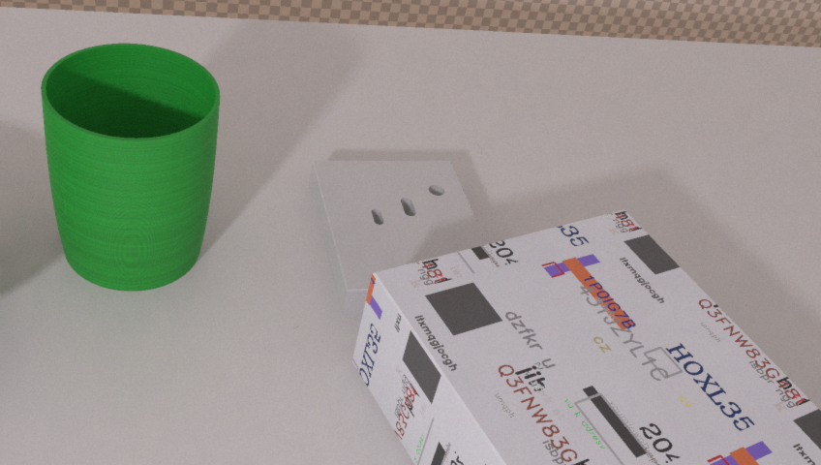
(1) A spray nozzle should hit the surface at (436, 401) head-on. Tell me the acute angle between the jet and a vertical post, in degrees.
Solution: 90°
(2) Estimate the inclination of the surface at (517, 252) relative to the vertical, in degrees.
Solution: 90°
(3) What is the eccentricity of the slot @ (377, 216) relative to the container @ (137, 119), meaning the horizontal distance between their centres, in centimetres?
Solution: 10.6 centimeters
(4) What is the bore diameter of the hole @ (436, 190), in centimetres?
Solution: 0.8 centimeters
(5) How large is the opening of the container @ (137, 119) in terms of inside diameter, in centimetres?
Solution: 6.1 centimeters
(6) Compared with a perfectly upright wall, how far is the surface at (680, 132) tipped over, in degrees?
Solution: 90°
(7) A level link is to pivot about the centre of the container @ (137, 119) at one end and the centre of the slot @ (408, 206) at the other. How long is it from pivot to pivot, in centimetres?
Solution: 12.2 centimeters
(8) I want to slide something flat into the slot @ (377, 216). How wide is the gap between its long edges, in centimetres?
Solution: 0.4 centimeters
